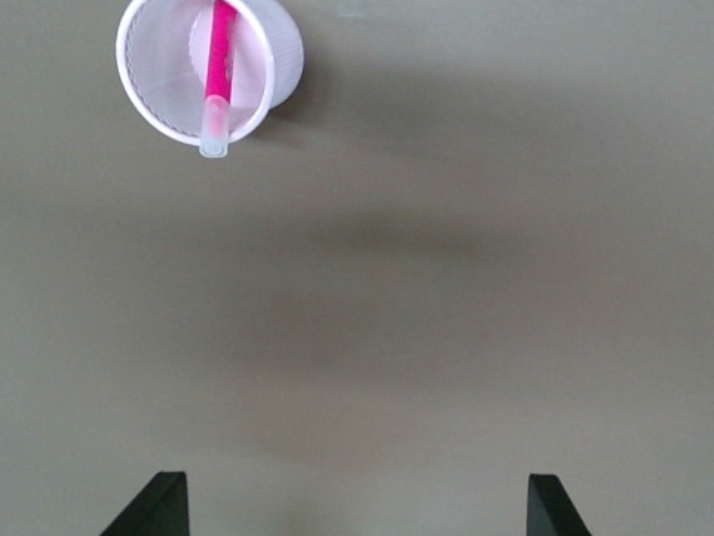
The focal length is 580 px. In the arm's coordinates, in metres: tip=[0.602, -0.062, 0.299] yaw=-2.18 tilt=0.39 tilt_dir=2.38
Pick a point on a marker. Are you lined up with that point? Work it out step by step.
Marker: pixel (220, 57)
Spot straight below the gripper: (406, 167)
Gap right in the picture ≈ -0.110 m
Gap up in the picture ≈ 0.088 m
Picture right, in the arm's axes = (cos(yaw), sin(yaw)) = (cos(-2.18), sin(-2.18)) = (-0.572, -0.820)
Picture up, in the arm's axes = (-sin(yaw), cos(yaw)) = (0.820, -0.572)
Move = gap right × picture right + gap up × picture up = -0.110 × (-0.572, -0.820) + 0.088 × (0.820, -0.572) = (0.135, 0.040) m
Goal = tip + move = (0.602, -0.062) + (0.135, 0.040) = (0.737, -0.022) m
Length of the move = √(0.135² + 0.040²) = 0.141 m
Lined up (within 0.02 m)? 0.141 ≥ 0.02, so no
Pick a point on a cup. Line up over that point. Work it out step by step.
Cup: pixel (273, 46)
Spot straight below the gripper: (406, 167)
Gap right in the picture ≈ -0.075 m
Gap up in the picture ≈ 0.094 m
Picture right, in the arm's axes = (cos(yaw), sin(yaw)) = (cos(-2.18), sin(-2.18)) = (-0.572, -0.820)
Picture up, in the arm's axes = (-sin(yaw), cos(yaw)) = (0.820, -0.572)
Move = gap right × picture right + gap up × picture up = -0.075 × (-0.572, -0.820) + 0.094 × (0.820, -0.572) = (0.120, 0.008) m
Goal = tip + move = (0.602, -0.062) + (0.120, 0.008) = (0.722, -0.054) m
Length of the move = √(0.120² + 0.008²) = 0.120 m
Lined up to begin with (within 0.02 m)? 0.120 ≥ 0.02, so no
